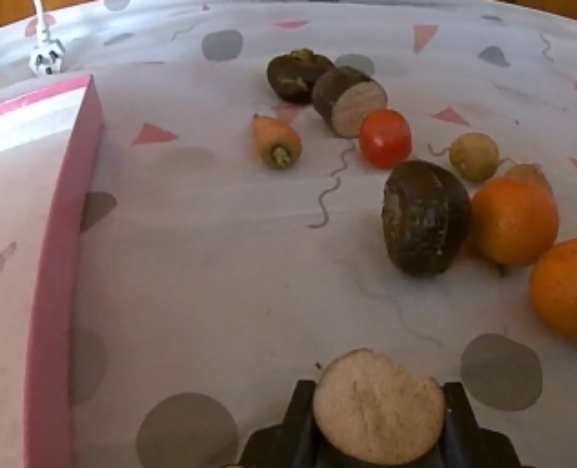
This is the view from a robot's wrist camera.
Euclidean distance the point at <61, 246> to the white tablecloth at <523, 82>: 345 mm
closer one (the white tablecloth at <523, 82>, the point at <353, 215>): the point at <353, 215>
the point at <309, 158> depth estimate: 215 mm
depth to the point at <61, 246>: 142 mm
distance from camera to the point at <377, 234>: 175 mm
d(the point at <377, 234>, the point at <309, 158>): 61 mm
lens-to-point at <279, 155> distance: 198 mm
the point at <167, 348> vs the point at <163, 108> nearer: the point at <167, 348>
